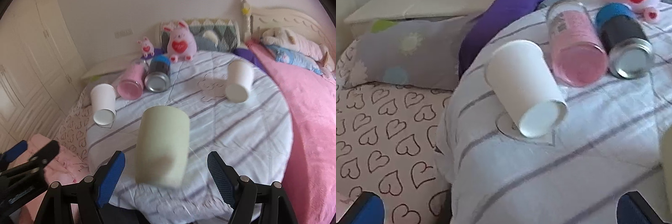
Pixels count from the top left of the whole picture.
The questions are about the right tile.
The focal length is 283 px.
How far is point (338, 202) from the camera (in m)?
0.574
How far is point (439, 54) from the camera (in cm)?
104.5
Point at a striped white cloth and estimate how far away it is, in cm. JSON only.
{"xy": [578, 201], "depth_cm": 23.1}
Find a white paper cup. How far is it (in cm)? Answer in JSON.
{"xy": [528, 87], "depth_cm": 27.0}
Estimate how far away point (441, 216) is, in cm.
73.6
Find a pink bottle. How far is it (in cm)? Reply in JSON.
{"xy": [578, 43], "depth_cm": 30.5}
